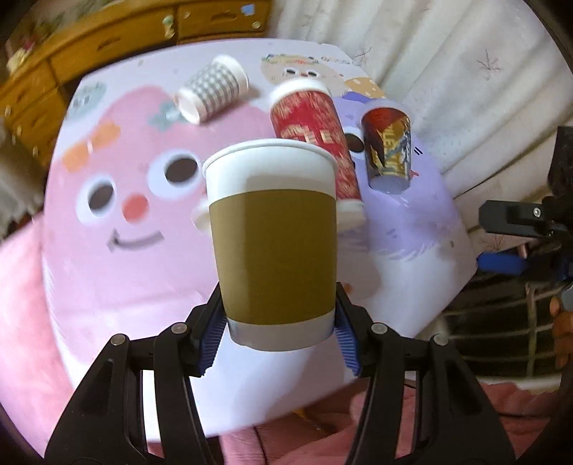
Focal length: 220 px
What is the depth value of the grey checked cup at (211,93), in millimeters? I'd say 250 millimeters.
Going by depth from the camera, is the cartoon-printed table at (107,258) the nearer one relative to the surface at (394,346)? No
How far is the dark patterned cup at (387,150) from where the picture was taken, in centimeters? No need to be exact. It's roughly 26 centimeters from the lens.
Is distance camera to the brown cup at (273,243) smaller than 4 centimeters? No
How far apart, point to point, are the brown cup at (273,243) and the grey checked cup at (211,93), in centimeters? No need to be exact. About 27 centimeters, straight-line.
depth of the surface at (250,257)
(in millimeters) 86 millimeters from the camera.
